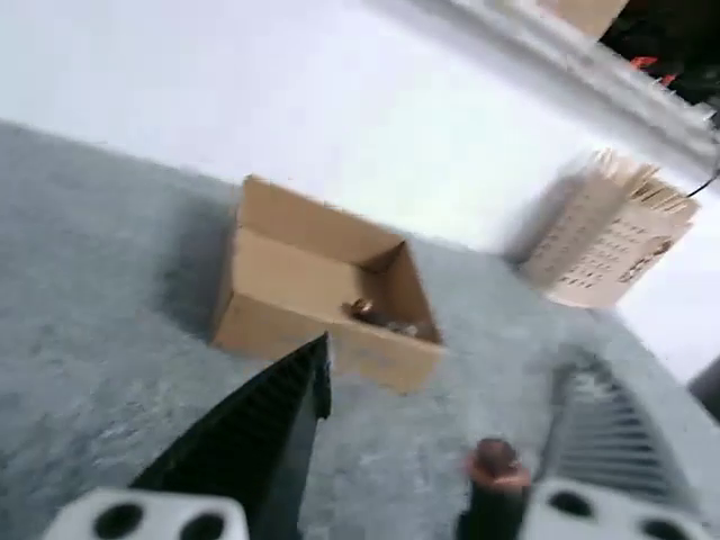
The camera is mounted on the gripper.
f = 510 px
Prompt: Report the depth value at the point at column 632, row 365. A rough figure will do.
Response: 61 cm

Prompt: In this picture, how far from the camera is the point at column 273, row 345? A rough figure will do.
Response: 32 cm

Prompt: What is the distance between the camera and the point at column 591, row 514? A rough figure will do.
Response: 7 cm

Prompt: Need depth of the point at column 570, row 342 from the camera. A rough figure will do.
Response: 58 cm

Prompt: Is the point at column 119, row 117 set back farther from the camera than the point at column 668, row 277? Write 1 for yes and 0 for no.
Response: 0

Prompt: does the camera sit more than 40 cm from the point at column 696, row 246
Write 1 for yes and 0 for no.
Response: 1

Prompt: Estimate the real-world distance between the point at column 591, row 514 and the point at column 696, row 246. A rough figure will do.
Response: 93 cm

